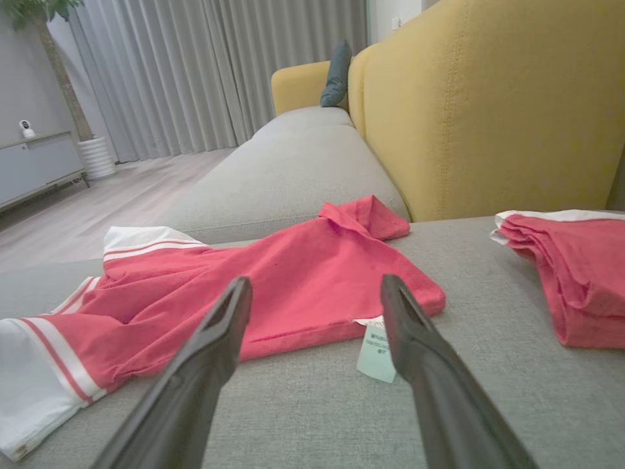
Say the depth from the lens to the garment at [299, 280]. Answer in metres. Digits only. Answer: 0.296
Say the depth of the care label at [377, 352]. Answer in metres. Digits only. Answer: 0.202
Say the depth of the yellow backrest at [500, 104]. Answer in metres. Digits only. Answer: 0.473
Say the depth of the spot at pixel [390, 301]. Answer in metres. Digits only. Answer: 0.094
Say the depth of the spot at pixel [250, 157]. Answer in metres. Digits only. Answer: 1.048
